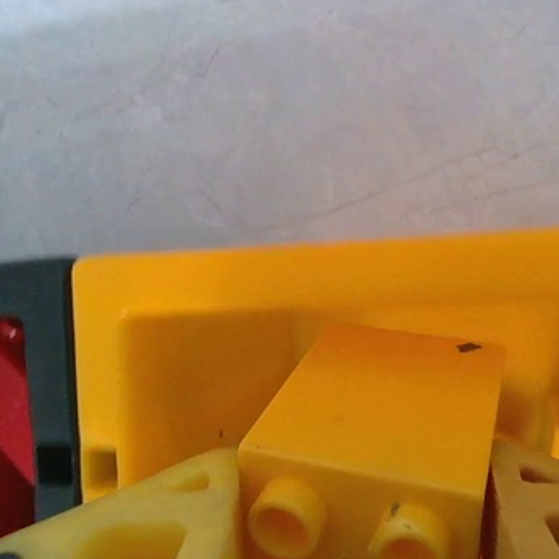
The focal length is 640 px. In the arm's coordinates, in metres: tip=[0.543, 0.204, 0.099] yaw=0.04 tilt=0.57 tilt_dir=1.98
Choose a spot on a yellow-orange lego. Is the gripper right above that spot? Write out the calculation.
Yellow-orange lego: at (364, 462)
Where the gripper would land: (364, 485)
Gap right in the image ≈ 0.003 m
Gap up in the image ≈ 0.007 m
Image right, in the arm's axes = (cos(yaw), sin(yaw)) = (cos(0.04), sin(0.04)) = (0.999, 0.040)
Image up, in the arm's axes = (-sin(yaw), cos(yaw)) = (-0.040, 0.999)
Move = gap right * image right + gap up * image up = 0.003 * (0.999, 0.040) + 0.007 * (-0.040, 0.999) = (0.003, 0.007) m
Target = tip + move = (0.543, 0.204) + (0.003, 0.007) = (0.546, 0.211) m
Distance to move = sqrt(0.003^2 + 0.007^2) = 0.008 m
Lined up (within 0.02 m)? 0.008 < 0.02, so yes
